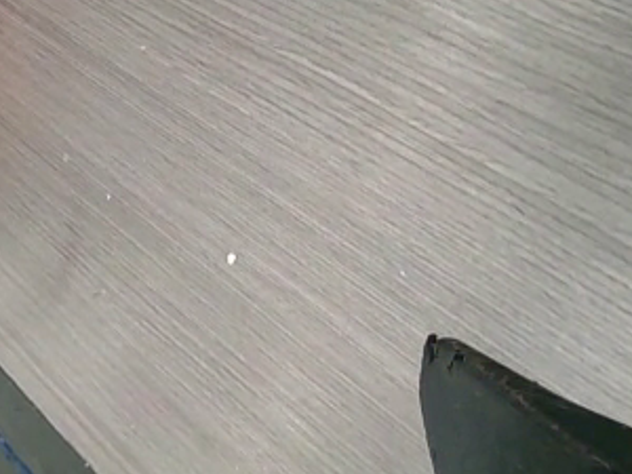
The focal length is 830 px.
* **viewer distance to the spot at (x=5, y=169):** 43.3 cm
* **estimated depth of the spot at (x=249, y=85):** 31.0 cm
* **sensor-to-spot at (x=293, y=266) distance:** 32.2 cm
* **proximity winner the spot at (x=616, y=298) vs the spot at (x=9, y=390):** the spot at (x=616, y=298)
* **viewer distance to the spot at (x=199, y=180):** 34.1 cm
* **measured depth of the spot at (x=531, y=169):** 25.4 cm
